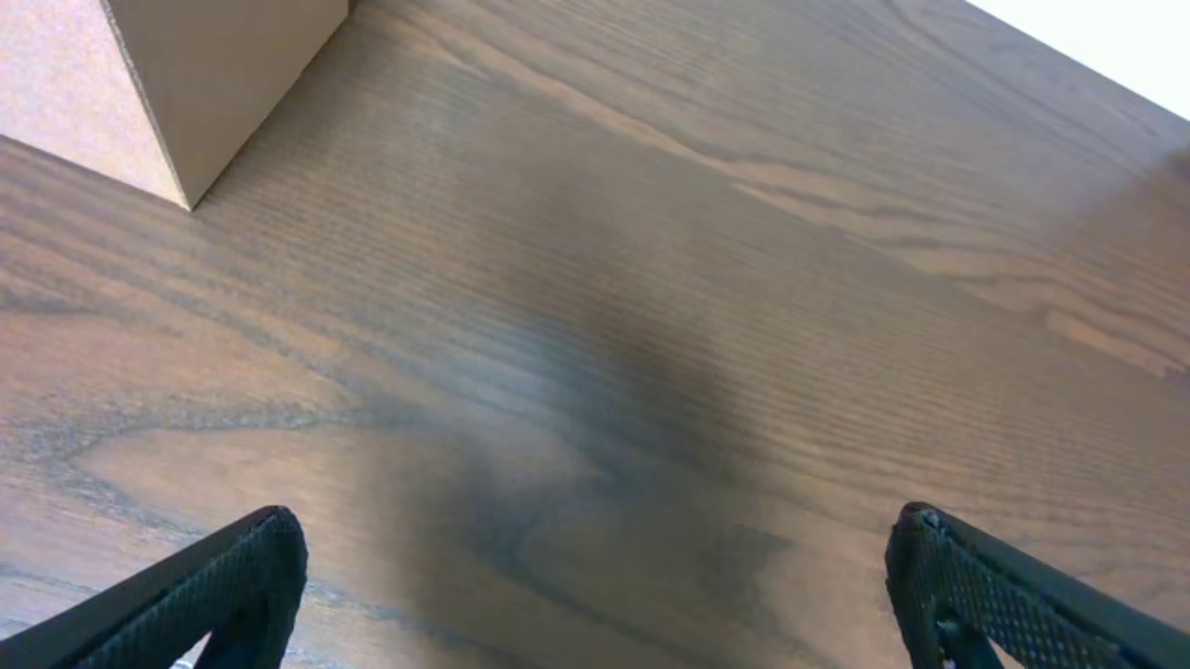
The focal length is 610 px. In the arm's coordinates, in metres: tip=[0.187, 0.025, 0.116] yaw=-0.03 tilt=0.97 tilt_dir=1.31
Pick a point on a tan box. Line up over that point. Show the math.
Tan box: pixel (145, 80)
Where the gripper would land: (467, 610)
Gap right in the picture ≈ -0.121 m
Gap up in the picture ≈ 0.135 m
Picture right, in the arm's axes = (cos(yaw), sin(yaw)) = (cos(-0.03), sin(-0.03)) = (1.000, -0.030)
Picture up, in the arm's axes = (-sin(yaw), cos(yaw)) = (0.030, 1.000)
Move = gap right × picture right + gap up × picture up = -0.121 × (1.000, -0.030) + 0.135 × (0.030, 1.000) = (-0.117, 0.139) m
Goal = tip + move = (0.187, 0.025) + (-0.117, 0.139) = (0.070, 0.164) m
Length of the move = √((-0.117)² + 0.139²) = 0.182 m
Already lined up (within 0.02 m)? 0.182 ≥ 0.02, so no
